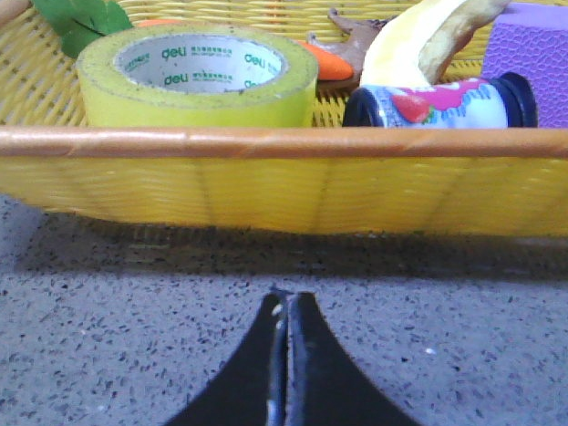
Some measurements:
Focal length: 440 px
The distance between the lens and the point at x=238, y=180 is 15.6 centimeters.
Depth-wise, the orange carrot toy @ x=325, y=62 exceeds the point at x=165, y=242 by 9.8 centimeters.
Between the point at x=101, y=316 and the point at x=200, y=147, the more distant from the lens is the point at x=101, y=316.
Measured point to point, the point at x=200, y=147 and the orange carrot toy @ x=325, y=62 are 19.0 centimeters apart.
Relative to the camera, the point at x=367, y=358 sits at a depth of 16.3 centimeters.
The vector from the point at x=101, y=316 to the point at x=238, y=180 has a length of 7.4 centimeters.
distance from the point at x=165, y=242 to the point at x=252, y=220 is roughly 4.4 centimeters
